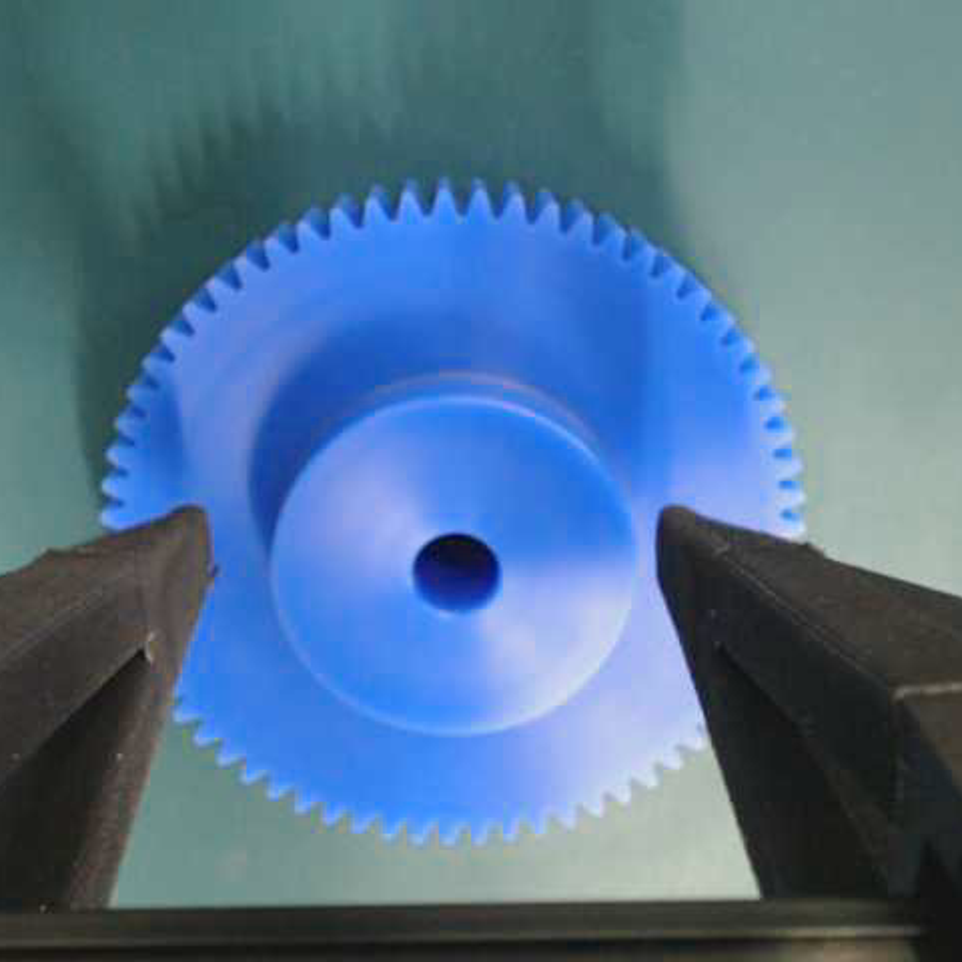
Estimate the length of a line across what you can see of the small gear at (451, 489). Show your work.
Real size ≈ 10.2 cm
Edge pixels: (299, 810), (585, 209)
Size in the image = √((585 − 299)² + (810 − 209)²) = 666 px
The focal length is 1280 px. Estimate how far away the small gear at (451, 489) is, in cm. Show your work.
Depth = focal length × real size / size in the image = 1280 × 10.2 / 666 = 19.6 cm
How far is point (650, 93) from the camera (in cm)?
18.1
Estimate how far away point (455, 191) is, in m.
0.185
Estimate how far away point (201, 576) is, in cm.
16.2
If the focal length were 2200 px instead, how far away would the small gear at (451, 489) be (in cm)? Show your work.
Depth = focal length × real size / size in the image = 2200 × 10.2 / 666 = 33.7 cm
